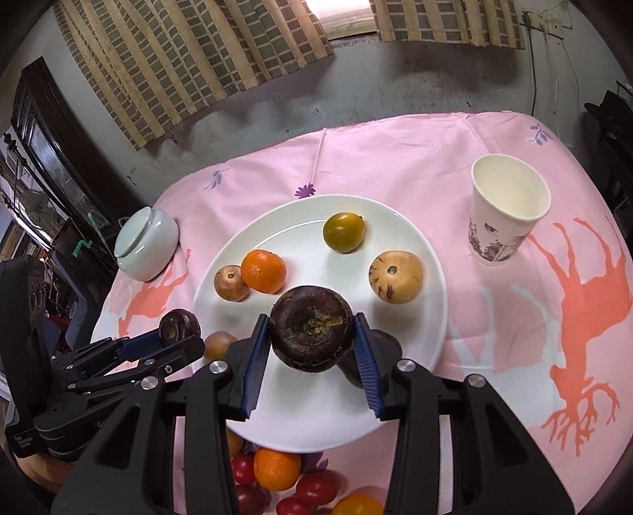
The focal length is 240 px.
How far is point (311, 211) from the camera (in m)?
0.275
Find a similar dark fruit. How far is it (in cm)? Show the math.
Location: (311, 319)
Endpoints: (311, 286), (311, 372)
Apparent span = 372 − 286 = 86 px
Physical span ≈ 4.3 cm
Distance from the camera = focal length × physical span ÷ apparent span = 240 × 4.3 ÷ 86 = 12.0 cm
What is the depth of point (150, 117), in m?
0.658
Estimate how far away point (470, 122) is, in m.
0.278
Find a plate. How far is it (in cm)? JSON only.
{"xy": [304, 412], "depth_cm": 17.6}
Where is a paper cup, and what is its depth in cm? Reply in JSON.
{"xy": [510, 195], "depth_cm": 15.7}
